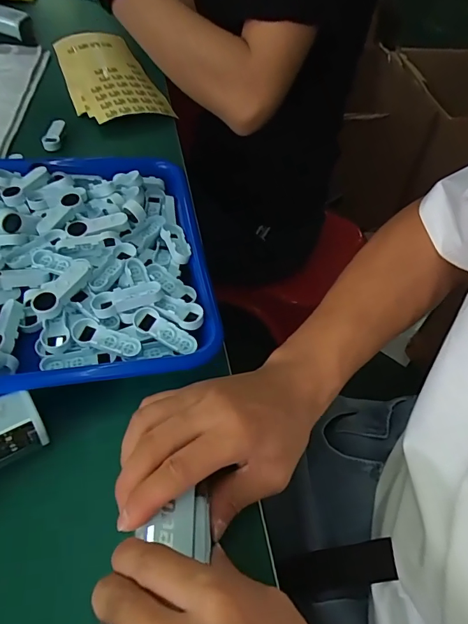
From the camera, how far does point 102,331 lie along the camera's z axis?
0.302 meters

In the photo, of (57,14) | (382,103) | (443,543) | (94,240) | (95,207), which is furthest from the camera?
(382,103)

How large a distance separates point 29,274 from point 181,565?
244mm

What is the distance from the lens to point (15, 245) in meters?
0.335

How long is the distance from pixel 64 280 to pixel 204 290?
0.101 metres

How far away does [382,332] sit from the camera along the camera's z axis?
307 millimetres

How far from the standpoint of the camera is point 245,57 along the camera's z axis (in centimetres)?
39.8

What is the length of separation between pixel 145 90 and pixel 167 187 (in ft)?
0.638

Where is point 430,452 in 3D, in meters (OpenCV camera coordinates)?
(0.121, 0.087, 0.263)

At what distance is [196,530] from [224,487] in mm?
26

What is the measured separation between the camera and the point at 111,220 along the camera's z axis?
0.349 meters

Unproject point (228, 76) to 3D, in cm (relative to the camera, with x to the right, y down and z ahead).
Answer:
(-0.5, -22.1, 40.1)

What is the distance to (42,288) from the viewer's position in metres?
0.325

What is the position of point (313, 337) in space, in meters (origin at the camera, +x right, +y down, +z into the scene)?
(0.055, 0.018, 0.294)

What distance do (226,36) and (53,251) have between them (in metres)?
0.254

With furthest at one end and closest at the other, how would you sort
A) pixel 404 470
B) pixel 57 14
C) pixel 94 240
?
pixel 57 14 → pixel 94 240 → pixel 404 470

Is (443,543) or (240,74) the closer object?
(443,543)

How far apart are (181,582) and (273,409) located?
101 mm

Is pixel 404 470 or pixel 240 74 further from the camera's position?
pixel 240 74

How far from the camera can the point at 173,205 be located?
1.305ft

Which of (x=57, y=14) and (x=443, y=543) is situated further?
(x=57, y=14)

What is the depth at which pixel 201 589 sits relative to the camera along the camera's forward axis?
6.46 inches

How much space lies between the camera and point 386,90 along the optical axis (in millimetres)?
1388
